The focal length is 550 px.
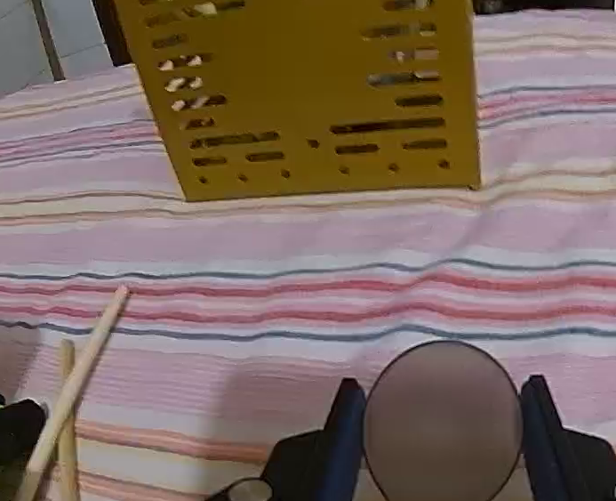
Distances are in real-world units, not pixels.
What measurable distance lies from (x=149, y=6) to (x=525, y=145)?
0.186 m

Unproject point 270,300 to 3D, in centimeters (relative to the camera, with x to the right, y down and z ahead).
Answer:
(-1.4, 1.9, 20.8)

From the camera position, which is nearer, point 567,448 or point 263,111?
point 567,448

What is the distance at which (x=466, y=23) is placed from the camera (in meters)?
0.191

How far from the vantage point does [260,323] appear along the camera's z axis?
20.0cm

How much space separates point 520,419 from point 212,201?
0.200 meters

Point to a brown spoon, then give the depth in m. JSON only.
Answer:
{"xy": [438, 430], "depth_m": 0.113}

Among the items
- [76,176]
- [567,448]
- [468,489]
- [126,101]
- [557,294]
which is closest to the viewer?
[567,448]

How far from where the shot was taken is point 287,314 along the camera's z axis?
0.658ft

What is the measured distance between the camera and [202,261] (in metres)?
0.237

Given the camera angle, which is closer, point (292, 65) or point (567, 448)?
point (567, 448)

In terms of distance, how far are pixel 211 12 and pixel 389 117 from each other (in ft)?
0.292

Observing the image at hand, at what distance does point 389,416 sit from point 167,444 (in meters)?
0.089

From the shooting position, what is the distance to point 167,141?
261mm

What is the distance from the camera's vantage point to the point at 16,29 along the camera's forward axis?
5.092 feet

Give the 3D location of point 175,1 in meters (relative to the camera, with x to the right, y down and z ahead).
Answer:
(-0.061, -0.103, 0.211)

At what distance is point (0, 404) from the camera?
20.1cm

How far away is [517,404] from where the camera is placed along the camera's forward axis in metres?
0.110
